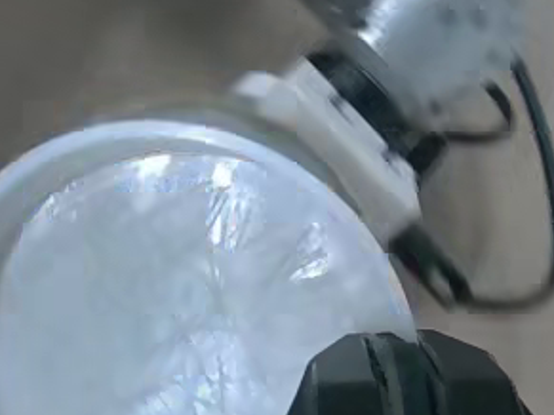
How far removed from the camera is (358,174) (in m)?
0.236

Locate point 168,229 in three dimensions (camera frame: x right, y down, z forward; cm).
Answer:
(-1.6, 0.3, 11.1)

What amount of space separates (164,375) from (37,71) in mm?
188

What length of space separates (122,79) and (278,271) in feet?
0.615

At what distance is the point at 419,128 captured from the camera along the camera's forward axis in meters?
0.258

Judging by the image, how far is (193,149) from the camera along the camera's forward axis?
0.352 feet

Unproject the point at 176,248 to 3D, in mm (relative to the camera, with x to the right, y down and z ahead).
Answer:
(-15, 6, 111)

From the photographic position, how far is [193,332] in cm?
11.2

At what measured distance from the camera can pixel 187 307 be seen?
11.2 cm

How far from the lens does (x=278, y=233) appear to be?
111 millimetres

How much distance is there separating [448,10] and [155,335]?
0.166m

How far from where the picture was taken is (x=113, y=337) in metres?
0.111

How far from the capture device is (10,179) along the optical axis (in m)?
0.103

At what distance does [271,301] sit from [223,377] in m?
0.014

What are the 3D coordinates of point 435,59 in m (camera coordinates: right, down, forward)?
(0.051, -0.047, 0.241)

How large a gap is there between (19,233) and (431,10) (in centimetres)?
16.7

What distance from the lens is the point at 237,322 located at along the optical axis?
112mm
